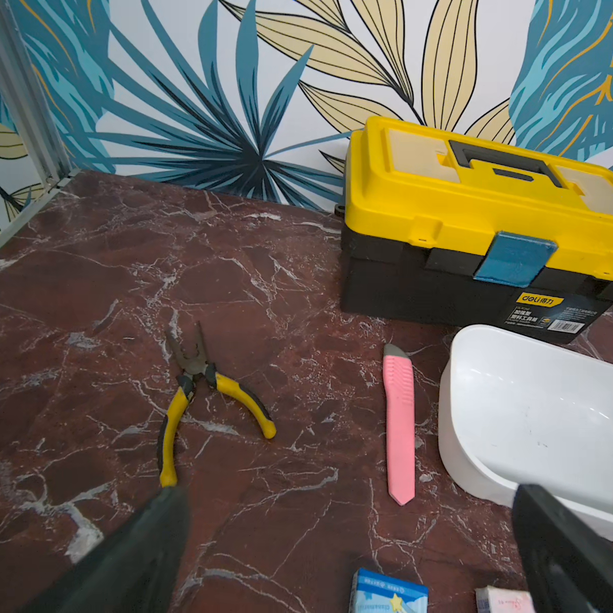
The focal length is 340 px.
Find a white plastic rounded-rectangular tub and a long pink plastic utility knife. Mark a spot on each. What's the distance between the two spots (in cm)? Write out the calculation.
White plastic rounded-rectangular tub: at (552, 418), depth ≈ 39.4 cm
Long pink plastic utility knife: at (399, 377), depth ≈ 37.8 cm
Gap in the image plane ≈ 18.5 cm
Depth gap = 39.4 - 37.8 = 1.6 cm
Total distance = √(gap in the image plane² + depth gap²) = √(18.5² + 1.6²) = 18.6 cm
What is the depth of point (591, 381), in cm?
39.0
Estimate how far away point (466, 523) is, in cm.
31.0
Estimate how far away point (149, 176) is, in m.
0.57
